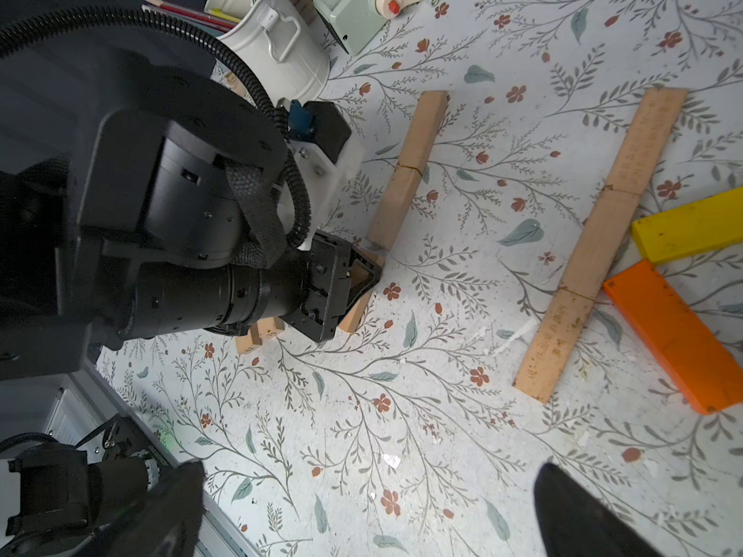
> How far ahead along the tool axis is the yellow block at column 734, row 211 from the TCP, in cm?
Looks like 14.4 centimeters.
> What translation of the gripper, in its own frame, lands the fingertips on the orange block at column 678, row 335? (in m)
Go 0.188 meters to the right, 0.026 meters down and 0.112 meters forward.
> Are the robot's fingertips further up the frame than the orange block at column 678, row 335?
Nope.
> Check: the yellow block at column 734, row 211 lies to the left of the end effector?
nope
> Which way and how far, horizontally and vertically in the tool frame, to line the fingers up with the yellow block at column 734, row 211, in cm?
The alignment correction needed for the yellow block at column 734, row 211 in the end effector's frame is 22.3 centimeters to the right and 3.7 centimeters up.
